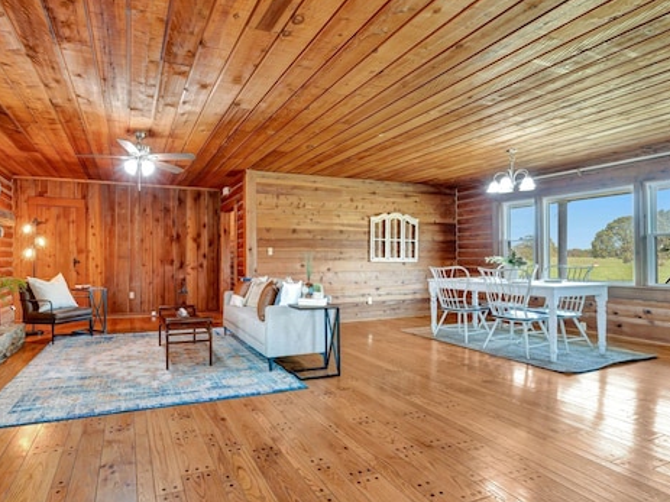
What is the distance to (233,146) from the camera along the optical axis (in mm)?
4921

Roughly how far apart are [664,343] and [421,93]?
4.64 meters

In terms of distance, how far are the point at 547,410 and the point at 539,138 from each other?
10.5ft

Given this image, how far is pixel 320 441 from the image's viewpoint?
2.37 m

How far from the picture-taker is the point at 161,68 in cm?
288

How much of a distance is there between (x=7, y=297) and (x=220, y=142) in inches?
158

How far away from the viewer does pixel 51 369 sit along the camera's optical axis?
3.55m

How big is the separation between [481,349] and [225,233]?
5.21 meters

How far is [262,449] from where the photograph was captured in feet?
7.32

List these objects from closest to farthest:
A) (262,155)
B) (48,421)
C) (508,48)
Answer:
(48,421), (508,48), (262,155)

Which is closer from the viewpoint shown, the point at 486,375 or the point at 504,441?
the point at 504,441

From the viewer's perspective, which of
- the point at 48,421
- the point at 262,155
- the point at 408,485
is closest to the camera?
the point at 408,485

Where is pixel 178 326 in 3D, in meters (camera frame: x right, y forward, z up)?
(-1.57, 3.84, -0.75)

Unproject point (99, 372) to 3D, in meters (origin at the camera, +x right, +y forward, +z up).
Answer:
(-2.23, 3.51, -1.15)

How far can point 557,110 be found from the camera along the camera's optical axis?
13.4ft

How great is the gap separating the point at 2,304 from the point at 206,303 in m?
3.46

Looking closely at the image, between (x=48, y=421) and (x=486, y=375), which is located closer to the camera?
(x=48, y=421)

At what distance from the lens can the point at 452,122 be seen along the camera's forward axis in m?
4.33

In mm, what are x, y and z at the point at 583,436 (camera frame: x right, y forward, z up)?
(1507, 2646, -1147)

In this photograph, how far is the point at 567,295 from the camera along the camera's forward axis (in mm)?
4713

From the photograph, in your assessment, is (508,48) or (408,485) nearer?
(408,485)

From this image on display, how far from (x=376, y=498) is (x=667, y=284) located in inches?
218

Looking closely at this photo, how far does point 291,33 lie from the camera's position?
2546 millimetres
